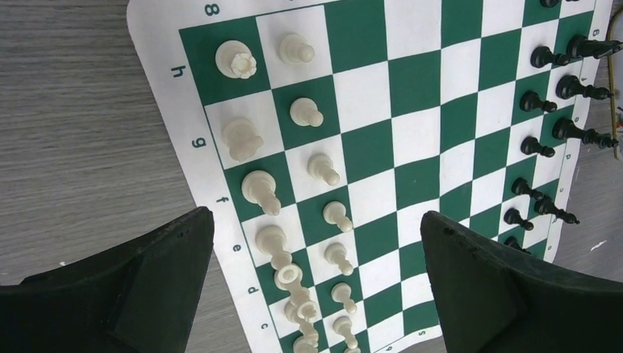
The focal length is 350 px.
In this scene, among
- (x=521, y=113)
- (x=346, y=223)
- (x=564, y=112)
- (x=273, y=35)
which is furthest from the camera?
(x=564, y=112)

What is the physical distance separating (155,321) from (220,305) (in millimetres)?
146

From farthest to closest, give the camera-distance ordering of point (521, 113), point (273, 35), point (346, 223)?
point (521, 113), point (346, 223), point (273, 35)

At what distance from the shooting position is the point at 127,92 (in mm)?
163

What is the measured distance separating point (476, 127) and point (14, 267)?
0.969ft

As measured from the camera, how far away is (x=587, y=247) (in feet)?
1.342

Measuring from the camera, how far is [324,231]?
24.2 cm

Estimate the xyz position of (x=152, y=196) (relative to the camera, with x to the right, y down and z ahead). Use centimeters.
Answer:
(-8.4, 1.1, 18.8)

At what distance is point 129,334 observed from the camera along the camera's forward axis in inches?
3.37

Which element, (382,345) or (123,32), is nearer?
(123,32)

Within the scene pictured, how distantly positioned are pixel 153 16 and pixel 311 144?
104mm

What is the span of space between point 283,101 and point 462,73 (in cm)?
12.7

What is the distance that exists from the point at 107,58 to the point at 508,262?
0.172m

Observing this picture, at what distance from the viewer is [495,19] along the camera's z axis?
22.5 centimetres

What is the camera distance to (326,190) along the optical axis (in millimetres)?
229

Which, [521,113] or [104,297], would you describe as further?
[521,113]

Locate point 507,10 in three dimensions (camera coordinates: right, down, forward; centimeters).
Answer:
(13.1, -11.1, 22.5)

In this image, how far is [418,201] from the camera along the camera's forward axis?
0.265 m

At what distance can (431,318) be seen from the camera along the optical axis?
0.336 m

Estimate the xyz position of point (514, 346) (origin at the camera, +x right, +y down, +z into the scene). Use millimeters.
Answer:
(45, 38, 76)

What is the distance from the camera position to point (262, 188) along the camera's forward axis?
0.641 ft

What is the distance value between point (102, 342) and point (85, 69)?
0.413ft

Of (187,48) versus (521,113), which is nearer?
(187,48)
